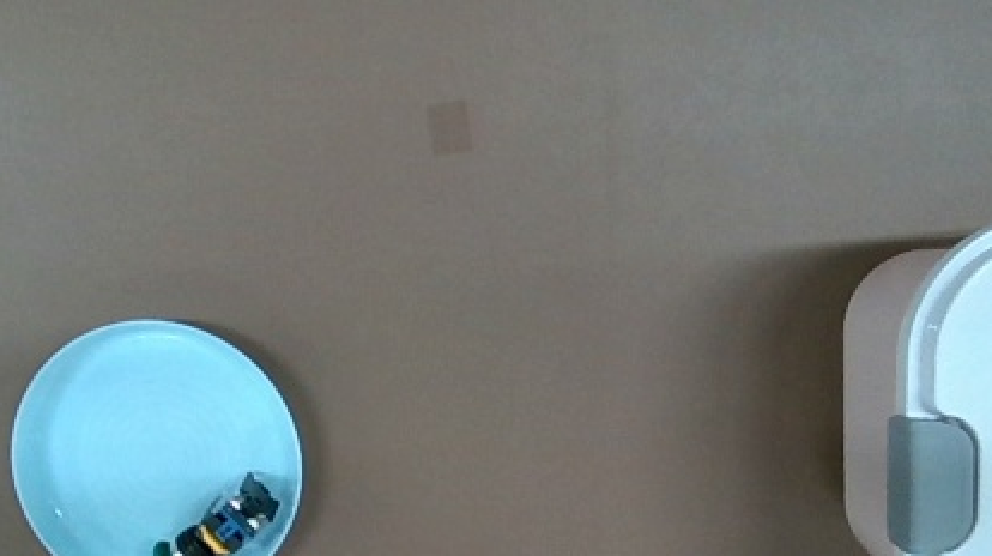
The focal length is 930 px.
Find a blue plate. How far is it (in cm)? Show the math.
Location: (144, 422)
Edge pixels: (13, 462), (300, 462)
Span in the image = 300 − 13 = 287 px
Real span ≈ 18.4 cm
Depth = focal length × real span / span in the image = 930 × 18.4 / 287 = 59.6 cm
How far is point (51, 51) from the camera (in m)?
0.56
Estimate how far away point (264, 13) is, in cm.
54.5
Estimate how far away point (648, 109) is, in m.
0.55
